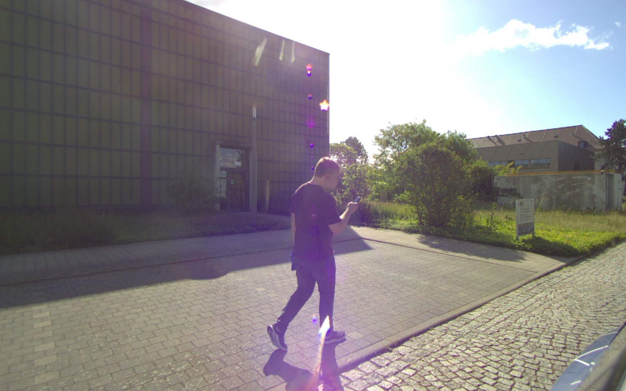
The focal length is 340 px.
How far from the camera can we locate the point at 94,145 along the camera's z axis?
560 inches

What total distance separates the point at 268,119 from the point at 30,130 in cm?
1087

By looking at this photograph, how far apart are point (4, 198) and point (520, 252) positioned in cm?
1691

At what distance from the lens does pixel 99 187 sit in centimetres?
1437

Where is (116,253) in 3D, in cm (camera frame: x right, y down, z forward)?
(-414, 118, 718)

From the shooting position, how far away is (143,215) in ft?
45.8

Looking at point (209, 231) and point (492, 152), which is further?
point (492, 152)

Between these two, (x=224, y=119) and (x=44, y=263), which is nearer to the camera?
(x=44, y=263)

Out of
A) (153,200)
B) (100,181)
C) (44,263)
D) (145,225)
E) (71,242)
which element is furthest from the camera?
(153,200)

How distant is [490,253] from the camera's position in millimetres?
8072

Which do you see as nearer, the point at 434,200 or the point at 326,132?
the point at 434,200

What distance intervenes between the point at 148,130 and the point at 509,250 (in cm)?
1494

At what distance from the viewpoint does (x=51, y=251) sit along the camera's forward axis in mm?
7500

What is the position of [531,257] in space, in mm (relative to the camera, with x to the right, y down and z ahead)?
(4936, 1350, 7778)

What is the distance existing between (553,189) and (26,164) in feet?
88.1

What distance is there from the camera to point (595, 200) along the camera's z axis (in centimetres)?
1942

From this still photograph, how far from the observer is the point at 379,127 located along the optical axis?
1135 inches

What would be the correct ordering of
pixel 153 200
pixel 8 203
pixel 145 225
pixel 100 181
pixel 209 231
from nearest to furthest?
pixel 209 231, pixel 145 225, pixel 8 203, pixel 100 181, pixel 153 200

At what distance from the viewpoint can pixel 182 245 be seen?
27.0 feet

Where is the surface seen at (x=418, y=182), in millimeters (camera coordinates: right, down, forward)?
(3691, -428, 11905)

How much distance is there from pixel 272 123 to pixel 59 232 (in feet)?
44.5

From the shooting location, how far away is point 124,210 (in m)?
15.0

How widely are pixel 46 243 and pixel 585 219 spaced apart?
20668mm
